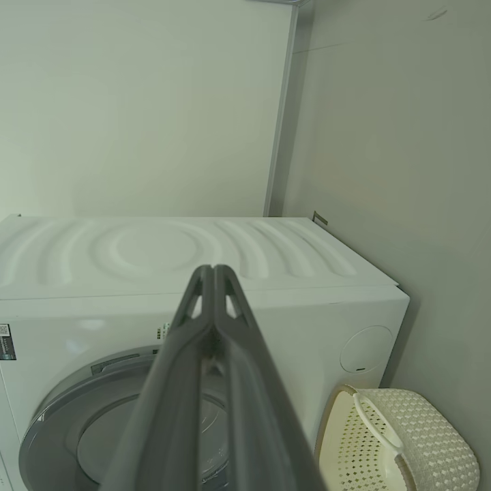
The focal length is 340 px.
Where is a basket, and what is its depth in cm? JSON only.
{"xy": [397, 435], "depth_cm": 47.1}
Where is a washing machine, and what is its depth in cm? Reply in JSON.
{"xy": [39, 319], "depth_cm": 51.8}
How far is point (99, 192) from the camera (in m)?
1.04
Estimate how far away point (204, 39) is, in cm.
91.8
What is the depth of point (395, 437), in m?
0.47
